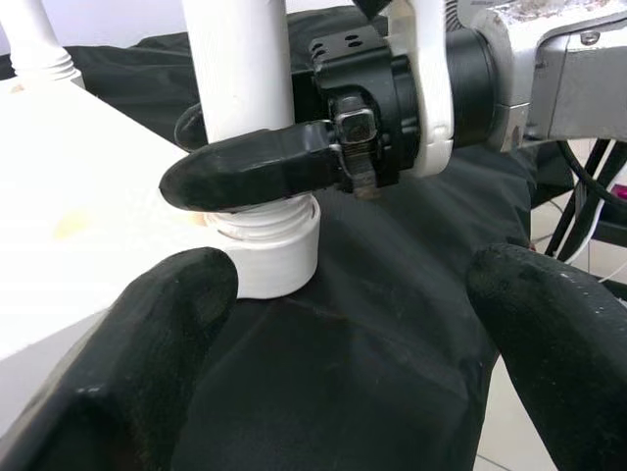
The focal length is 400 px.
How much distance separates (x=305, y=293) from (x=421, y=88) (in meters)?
0.11

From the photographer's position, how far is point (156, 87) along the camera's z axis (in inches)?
16.36

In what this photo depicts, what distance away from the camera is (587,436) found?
2.49 inches

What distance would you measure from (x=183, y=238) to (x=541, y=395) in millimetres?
143

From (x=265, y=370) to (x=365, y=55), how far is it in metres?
0.13

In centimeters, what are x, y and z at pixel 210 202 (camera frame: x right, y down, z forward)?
(-3.9, -1.2, 14.7)

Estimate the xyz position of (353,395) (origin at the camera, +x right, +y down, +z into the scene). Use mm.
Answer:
(15, 65, 163)

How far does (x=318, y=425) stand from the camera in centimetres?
15.3

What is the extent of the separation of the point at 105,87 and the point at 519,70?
1.369 feet

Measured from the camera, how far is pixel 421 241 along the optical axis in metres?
0.24

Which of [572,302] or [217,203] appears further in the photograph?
[217,203]

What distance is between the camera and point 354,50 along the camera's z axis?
0.14 metres

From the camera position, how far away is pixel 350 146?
136 millimetres

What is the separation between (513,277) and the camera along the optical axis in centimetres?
8.1

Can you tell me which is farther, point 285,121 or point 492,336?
point 285,121

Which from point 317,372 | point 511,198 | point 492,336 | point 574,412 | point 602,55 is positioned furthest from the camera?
point 511,198

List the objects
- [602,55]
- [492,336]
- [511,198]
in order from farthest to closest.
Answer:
[511,198], [602,55], [492,336]

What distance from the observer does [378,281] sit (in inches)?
8.47

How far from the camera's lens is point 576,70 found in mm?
133

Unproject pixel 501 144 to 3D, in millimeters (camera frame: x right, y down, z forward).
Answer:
(70, -34, 150)

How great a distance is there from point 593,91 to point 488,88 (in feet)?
0.11

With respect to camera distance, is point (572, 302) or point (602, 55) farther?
point (602, 55)

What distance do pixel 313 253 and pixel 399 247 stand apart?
2.47 inches
